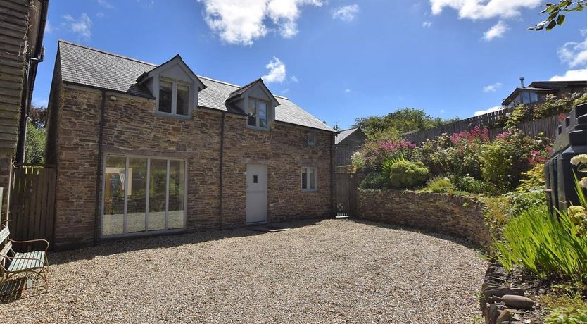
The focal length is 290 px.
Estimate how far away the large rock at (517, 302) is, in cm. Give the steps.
Edge pixels: (501, 300), (534, 303)
Actual span ≈ 29.3 cm
Apparent span = √((534 - 501)² + (303 - 300)²) = 33 px
Depth = focal length · actual span / apparent span = 290 · 29.3 / 33 = 257.5 cm
